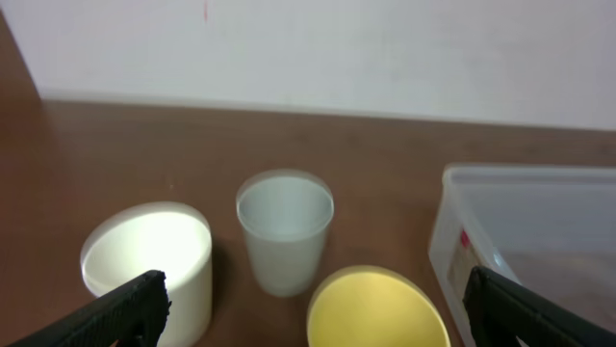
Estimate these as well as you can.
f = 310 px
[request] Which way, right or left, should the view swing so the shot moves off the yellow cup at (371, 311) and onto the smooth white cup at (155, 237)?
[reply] left
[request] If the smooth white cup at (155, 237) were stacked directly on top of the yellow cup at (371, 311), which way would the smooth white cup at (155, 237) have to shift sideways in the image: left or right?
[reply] right
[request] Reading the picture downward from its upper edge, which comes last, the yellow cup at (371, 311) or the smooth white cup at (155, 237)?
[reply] the yellow cup
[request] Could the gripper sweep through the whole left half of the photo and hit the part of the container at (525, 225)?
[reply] no
